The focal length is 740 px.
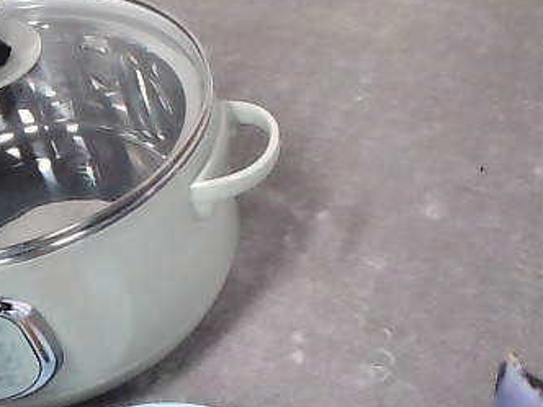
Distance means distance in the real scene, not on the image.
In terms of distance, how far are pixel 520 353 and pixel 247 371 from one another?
0.510ft

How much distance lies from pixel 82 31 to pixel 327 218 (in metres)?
0.200

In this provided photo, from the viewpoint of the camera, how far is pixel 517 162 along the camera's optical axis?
21.16 inches

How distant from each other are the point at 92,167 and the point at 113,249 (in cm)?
17.3

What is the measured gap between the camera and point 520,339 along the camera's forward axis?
1.406 ft

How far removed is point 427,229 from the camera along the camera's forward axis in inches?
19.52

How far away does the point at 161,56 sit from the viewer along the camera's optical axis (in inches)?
16.83

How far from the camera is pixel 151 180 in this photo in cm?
34.3

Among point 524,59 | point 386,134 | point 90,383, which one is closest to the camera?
point 90,383

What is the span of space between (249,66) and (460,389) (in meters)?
0.347

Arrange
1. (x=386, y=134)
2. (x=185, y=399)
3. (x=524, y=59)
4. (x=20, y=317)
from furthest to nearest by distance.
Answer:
1. (x=524, y=59)
2. (x=386, y=134)
3. (x=185, y=399)
4. (x=20, y=317)

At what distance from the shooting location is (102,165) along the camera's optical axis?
1.622 ft

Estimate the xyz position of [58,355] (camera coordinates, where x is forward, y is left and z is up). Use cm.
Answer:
(34.8, 10.3, -7.3)

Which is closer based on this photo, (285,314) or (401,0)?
(285,314)

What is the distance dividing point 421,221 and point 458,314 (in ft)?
0.262

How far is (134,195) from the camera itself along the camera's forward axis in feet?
1.104

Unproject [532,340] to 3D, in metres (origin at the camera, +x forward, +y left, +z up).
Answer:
(0.428, -0.150, -0.079)

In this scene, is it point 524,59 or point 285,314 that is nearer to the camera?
point 285,314

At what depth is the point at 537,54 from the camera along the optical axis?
0.630m

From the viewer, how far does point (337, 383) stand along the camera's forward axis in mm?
414

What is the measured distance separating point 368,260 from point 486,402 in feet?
0.387

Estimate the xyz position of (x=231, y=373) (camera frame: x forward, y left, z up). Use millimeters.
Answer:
(422, 23, -99)

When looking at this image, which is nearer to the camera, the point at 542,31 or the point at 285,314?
the point at 285,314
